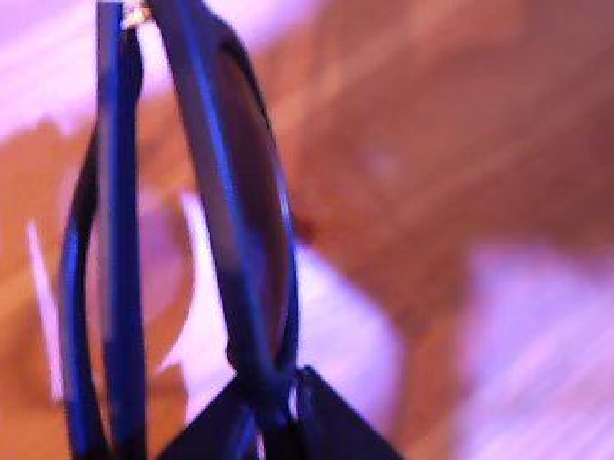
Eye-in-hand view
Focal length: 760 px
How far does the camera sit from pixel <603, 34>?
The camera is 7.5 inches from pixel <603, 34>.
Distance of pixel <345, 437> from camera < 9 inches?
yep
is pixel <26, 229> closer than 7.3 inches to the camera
yep
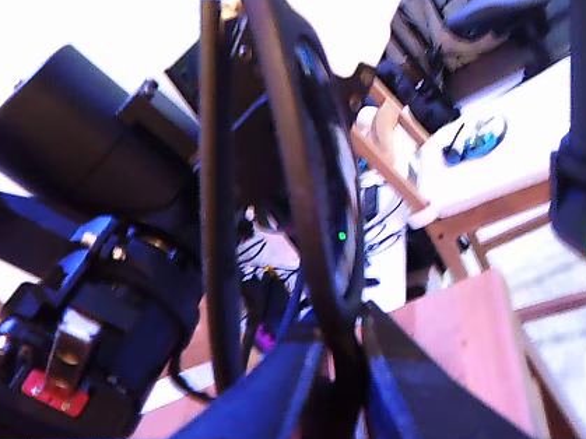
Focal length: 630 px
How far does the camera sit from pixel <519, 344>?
The camera is 19.6 inches from pixel <519, 344>.
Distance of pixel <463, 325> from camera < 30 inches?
yep
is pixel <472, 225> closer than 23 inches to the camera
nope
